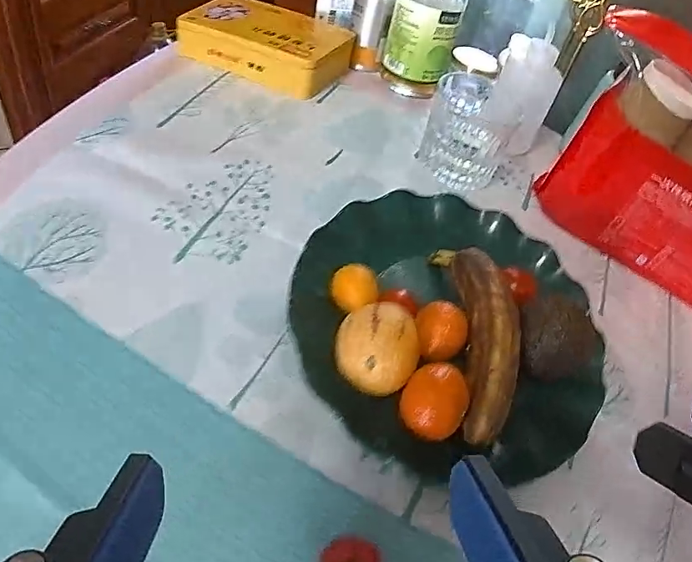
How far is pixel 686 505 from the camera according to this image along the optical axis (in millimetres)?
322

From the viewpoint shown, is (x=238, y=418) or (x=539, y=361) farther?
(x=539, y=361)

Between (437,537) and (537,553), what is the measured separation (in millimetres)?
229

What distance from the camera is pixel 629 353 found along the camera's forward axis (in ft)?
1.31

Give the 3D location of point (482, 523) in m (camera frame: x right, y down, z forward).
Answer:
(0.029, 0.049, 0.096)

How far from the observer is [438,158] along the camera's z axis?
0.46 meters

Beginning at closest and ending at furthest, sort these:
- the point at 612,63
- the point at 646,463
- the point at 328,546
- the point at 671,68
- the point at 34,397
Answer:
the point at 646,463 < the point at 328,546 < the point at 34,397 < the point at 671,68 < the point at 612,63

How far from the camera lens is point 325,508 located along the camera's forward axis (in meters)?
0.28

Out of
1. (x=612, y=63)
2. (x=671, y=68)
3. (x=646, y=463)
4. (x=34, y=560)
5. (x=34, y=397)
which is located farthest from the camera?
(x=612, y=63)

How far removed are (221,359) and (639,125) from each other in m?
0.36

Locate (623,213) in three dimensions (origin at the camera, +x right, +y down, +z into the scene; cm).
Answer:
(25.1, -6.6, 41.4)

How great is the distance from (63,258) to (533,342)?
0.34 meters

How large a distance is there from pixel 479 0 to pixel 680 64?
1.005ft

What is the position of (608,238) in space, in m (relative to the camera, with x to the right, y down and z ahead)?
(0.251, -0.045, 0.447)

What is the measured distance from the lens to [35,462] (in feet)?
0.84

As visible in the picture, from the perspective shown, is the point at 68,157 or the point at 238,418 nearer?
the point at 238,418

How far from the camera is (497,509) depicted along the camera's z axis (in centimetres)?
9.3

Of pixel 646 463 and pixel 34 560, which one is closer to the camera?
pixel 34 560

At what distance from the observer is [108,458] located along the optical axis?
27.0 cm

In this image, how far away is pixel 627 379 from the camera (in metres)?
0.38

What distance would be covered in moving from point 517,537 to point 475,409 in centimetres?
22.8

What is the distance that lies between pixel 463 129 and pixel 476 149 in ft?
0.07

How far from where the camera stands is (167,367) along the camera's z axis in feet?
1.03
